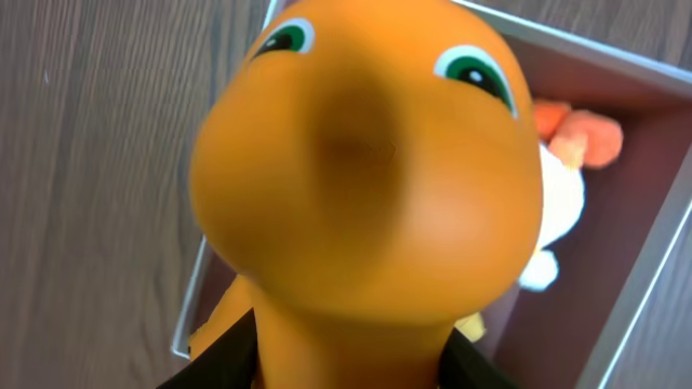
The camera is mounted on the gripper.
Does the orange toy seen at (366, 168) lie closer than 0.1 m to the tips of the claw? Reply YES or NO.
YES.
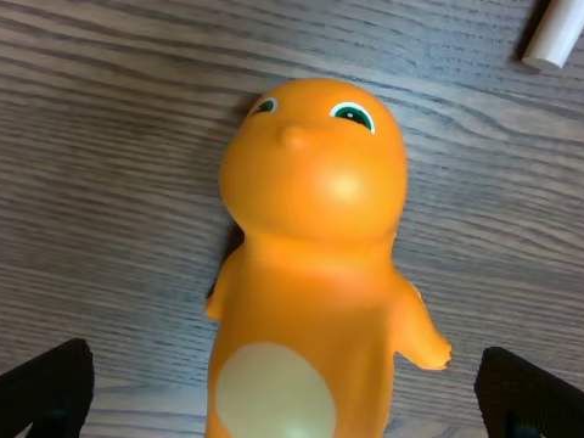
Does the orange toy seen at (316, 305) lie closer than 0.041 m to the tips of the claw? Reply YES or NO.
YES.
